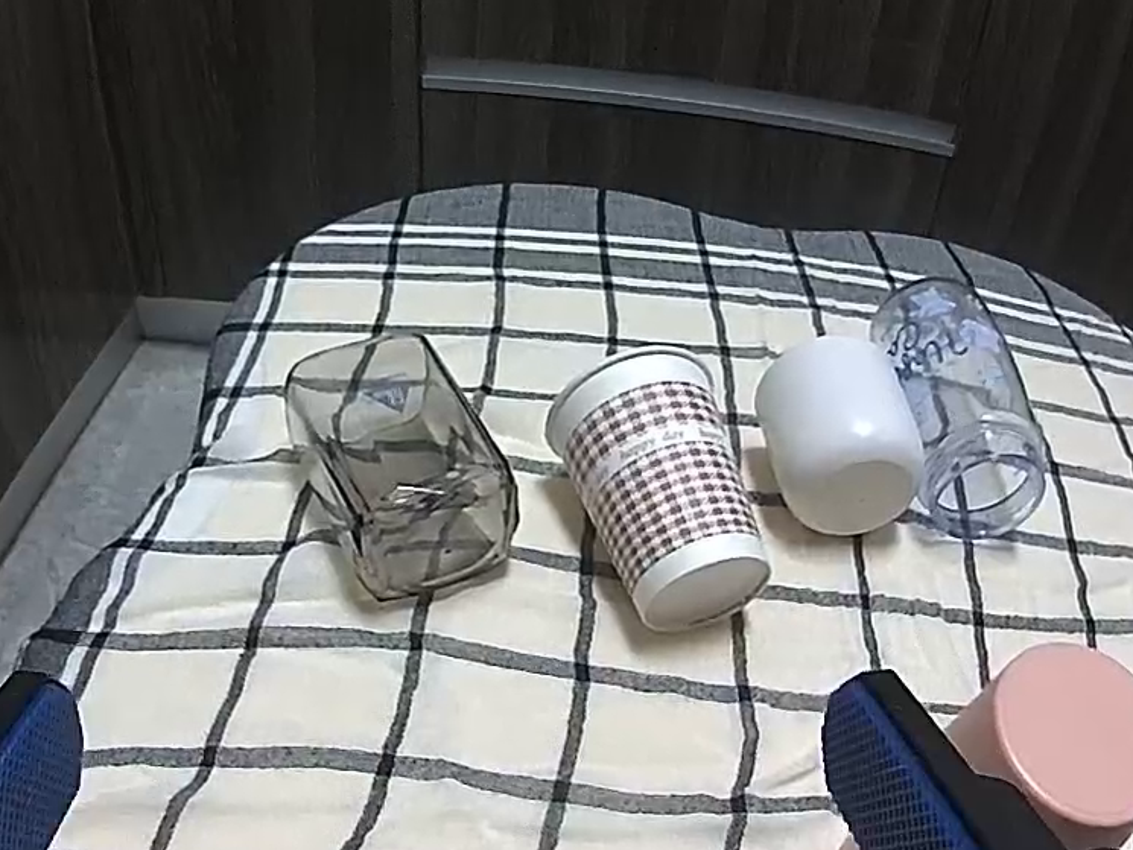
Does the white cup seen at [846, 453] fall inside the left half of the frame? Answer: no
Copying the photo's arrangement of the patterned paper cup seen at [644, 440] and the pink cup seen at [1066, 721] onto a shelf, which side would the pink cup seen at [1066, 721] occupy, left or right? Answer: right
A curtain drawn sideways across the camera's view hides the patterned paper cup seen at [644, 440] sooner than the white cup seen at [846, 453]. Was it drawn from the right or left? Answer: left
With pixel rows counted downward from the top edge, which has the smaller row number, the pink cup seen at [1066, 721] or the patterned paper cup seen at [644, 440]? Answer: the patterned paper cup
